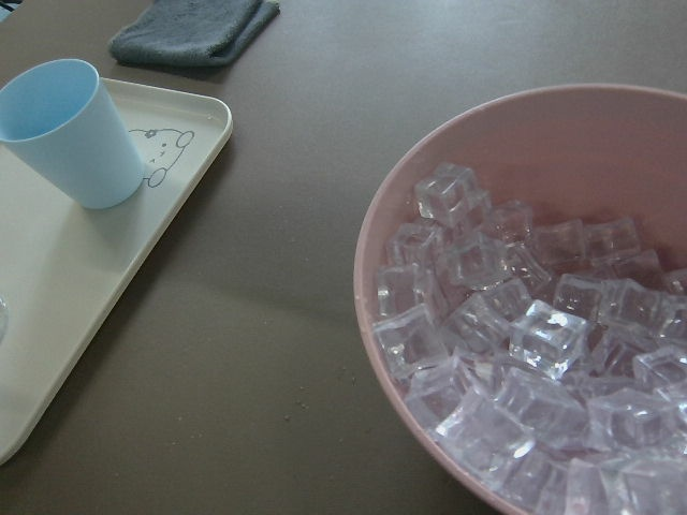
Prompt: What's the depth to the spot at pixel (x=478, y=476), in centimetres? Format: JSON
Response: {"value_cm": 16.0}

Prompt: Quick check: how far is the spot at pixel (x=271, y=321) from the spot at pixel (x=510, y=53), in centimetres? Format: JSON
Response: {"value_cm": 28.1}

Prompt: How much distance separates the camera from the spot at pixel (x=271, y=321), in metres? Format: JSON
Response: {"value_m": 0.297}

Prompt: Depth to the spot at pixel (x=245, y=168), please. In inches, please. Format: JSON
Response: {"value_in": 14.4}

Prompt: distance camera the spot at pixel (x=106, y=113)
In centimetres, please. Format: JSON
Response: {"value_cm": 31.8}

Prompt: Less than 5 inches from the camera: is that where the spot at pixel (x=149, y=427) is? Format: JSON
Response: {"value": false}

